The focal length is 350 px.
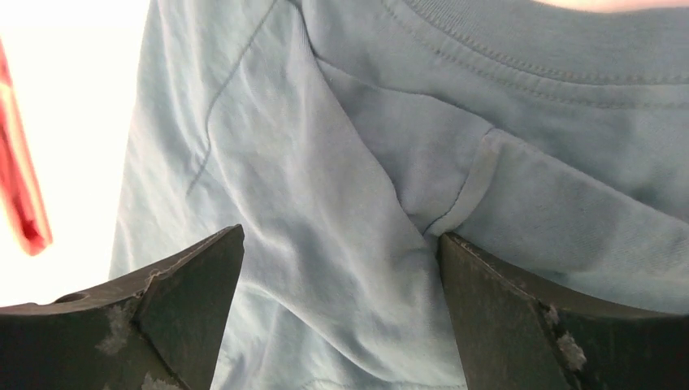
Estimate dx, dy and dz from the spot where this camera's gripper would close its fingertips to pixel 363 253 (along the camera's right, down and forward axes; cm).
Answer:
(1.0, 0.8, 0.1)

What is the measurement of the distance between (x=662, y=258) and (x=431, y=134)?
0.086 m

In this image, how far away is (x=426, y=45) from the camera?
0.441ft

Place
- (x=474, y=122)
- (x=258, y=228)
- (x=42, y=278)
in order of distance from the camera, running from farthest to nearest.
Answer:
(x=42, y=278)
(x=258, y=228)
(x=474, y=122)

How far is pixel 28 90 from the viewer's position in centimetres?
29.5

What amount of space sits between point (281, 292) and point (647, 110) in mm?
164

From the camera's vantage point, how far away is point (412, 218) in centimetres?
14.4

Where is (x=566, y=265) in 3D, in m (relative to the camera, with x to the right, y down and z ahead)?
(0.080, 0.025, 0.126)

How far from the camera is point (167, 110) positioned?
0.201 metres

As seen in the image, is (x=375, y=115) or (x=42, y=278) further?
(x=42, y=278)

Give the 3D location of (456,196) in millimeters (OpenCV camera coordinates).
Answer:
(42, 0, 135)

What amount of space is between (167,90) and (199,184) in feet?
0.183

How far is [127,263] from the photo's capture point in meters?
0.257

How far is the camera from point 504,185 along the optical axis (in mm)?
128

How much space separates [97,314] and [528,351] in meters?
0.086

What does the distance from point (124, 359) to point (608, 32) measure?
0.161 m

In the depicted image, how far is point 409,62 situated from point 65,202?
0.332 m

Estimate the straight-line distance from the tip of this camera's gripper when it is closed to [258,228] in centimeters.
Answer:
4.8

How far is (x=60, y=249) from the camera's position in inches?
13.30

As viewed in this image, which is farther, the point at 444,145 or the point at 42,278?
the point at 42,278

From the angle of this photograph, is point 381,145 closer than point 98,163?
Yes

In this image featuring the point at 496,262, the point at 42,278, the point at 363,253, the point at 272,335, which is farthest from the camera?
the point at 42,278

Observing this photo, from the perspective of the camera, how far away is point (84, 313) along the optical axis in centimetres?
5.9

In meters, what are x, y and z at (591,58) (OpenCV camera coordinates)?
(0.081, -0.046, 0.115)

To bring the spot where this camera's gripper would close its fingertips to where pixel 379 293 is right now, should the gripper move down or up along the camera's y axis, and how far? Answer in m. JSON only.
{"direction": "down", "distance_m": 0.025}

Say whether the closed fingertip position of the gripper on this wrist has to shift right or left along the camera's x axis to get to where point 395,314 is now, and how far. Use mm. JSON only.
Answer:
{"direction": "right", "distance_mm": 24}

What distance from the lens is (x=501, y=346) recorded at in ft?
0.290
